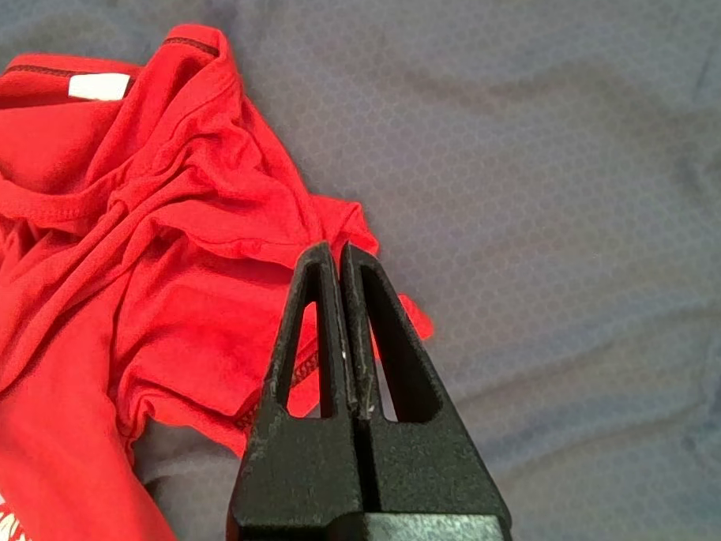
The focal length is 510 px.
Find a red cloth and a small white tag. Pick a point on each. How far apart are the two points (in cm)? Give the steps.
Red cloth: at (106, 223), depth: about 25.6 cm
Small white tag: at (95, 85), depth: about 26.7 cm
Difference across the image: about 7.4 cm
Depth difference = 26.7 - 25.6 = 1.1 cm
Straight-line distance = sqrt(difference across the image^2 + depth difference^2) = sqrt(7.4^2 + 1.1^2) = 7.5 cm
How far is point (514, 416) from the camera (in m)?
0.250
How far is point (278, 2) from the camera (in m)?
0.277
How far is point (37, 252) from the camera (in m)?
0.263
